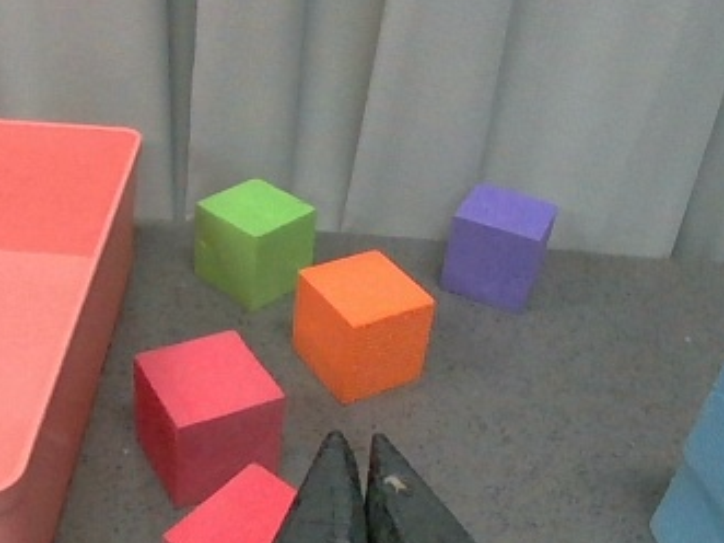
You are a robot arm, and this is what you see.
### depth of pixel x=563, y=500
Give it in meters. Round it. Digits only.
0.49

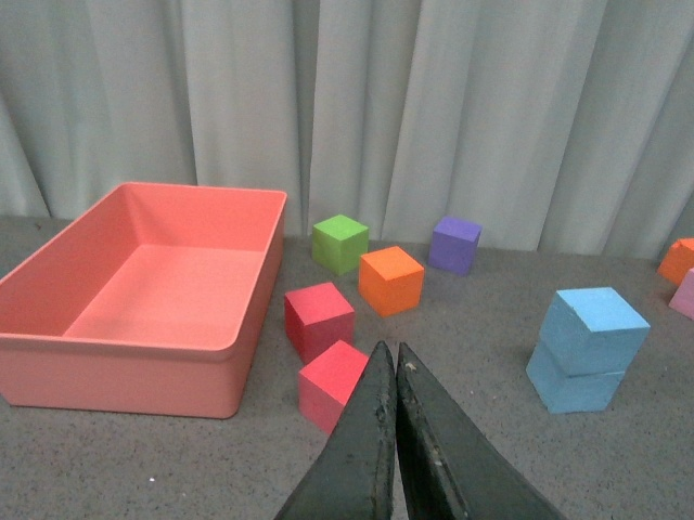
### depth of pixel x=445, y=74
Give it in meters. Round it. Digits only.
0.60

